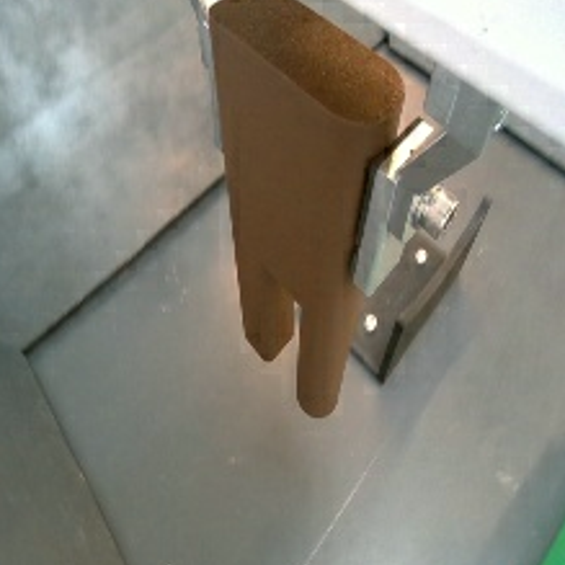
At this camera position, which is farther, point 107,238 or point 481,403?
point 107,238

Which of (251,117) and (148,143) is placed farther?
(148,143)

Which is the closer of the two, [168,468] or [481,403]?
[168,468]

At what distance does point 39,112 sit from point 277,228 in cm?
29.4

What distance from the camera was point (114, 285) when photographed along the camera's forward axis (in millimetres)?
377

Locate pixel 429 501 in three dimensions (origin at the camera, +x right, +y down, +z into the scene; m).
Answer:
(0.107, 0.120, 0.297)

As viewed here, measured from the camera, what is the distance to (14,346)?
33.4cm

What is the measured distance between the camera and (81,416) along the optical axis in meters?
0.323

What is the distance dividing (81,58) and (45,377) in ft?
0.705

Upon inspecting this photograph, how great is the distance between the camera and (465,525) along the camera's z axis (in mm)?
291

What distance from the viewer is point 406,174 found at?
0.105 meters

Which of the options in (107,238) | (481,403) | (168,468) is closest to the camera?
(168,468)

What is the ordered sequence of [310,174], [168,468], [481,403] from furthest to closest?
[481,403]
[168,468]
[310,174]

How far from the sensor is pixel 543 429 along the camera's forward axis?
320 millimetres

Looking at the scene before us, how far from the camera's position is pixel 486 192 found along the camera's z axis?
16.84 inches

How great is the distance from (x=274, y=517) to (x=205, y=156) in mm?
267

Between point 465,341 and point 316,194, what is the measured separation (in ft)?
0.903

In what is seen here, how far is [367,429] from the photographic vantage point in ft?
1.049

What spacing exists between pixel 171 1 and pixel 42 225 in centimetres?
20.6

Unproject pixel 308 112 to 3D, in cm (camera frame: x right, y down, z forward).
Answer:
(0.7, -3.6, 11.4)

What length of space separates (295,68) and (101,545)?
0.267 m

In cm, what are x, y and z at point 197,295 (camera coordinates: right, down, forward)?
(-7.9, 0.9, 37.2)

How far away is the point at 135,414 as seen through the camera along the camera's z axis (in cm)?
32.3
